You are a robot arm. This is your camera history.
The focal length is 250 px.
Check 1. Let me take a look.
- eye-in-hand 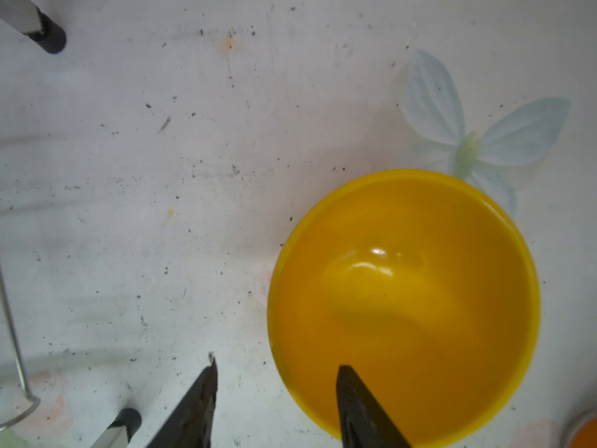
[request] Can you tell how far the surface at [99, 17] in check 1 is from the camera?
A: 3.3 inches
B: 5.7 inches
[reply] B: 5.7 inches
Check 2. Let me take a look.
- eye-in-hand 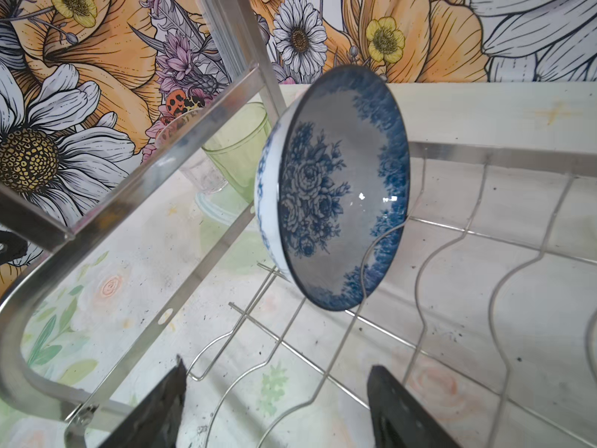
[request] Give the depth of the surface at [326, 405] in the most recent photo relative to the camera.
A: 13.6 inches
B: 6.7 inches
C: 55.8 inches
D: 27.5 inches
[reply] B: 6.7 inches
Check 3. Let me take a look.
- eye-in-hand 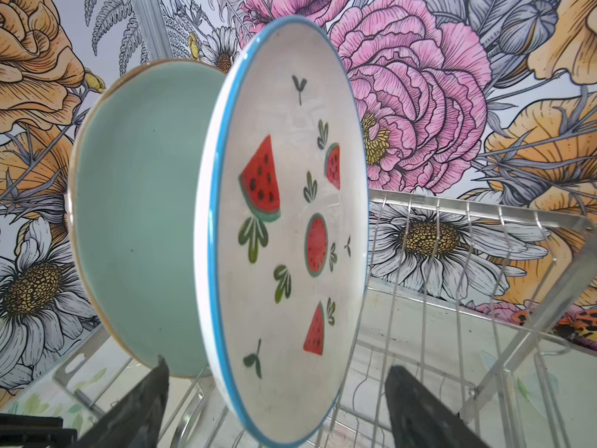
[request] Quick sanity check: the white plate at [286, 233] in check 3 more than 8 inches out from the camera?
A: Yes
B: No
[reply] B: No
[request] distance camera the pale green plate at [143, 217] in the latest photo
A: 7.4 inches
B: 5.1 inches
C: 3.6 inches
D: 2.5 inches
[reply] B: 5.1 inches
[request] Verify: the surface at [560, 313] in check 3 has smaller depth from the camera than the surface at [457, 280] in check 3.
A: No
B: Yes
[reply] B: Yes
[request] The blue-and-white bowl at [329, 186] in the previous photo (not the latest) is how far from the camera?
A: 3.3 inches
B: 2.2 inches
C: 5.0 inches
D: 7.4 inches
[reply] D: 7.4 inches
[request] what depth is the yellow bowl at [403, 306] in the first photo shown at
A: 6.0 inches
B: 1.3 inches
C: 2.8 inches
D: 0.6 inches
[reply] A: 6.0 inches
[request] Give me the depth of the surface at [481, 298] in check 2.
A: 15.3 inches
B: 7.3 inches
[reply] B: 7.3 inches
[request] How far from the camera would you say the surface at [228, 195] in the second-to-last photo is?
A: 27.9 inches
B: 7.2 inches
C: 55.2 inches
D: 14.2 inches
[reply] D: 14.2 inches
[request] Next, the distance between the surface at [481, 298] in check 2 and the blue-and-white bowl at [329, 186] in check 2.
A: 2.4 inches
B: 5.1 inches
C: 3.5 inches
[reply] B: 5.1 inches
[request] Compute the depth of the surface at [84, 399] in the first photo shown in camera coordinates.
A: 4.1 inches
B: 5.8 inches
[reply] B: 5.8 inches
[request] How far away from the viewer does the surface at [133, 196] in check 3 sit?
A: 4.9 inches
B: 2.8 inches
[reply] A: 4.9 inches
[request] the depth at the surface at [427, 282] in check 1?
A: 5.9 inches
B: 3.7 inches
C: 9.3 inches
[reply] A: 5.9 inches
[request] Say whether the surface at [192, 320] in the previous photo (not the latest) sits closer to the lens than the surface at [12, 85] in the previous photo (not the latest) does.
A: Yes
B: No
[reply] A: Yes
